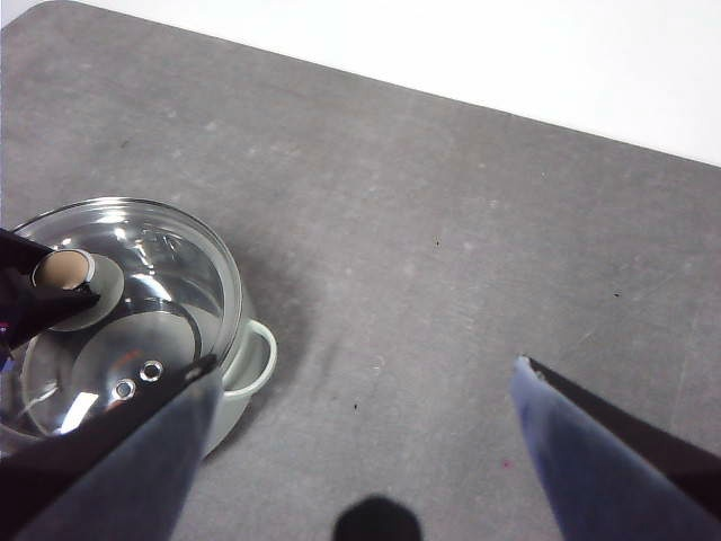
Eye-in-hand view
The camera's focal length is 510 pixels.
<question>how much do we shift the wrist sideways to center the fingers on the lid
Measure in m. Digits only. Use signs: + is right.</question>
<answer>-0.208</answer>
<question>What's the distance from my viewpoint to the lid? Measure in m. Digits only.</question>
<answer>0.517</answer>
